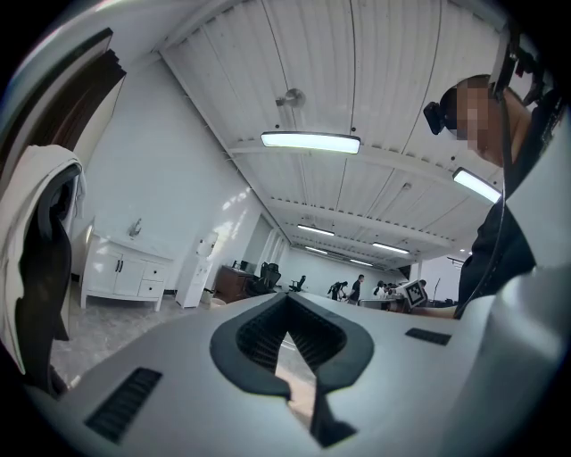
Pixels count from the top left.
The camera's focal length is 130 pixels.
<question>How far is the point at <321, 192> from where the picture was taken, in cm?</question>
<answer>288.5 centimeters</answer>
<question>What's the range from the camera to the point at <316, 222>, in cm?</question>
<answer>448.1 centimeters</answer>
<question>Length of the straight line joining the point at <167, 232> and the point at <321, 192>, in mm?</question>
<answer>2986 millimeters</answer>
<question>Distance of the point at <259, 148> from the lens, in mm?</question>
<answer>1958 millimeters</answer>
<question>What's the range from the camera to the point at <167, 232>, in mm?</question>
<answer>1649 millimeters</answer>
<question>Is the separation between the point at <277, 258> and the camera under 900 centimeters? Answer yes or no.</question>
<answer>yes</answer>
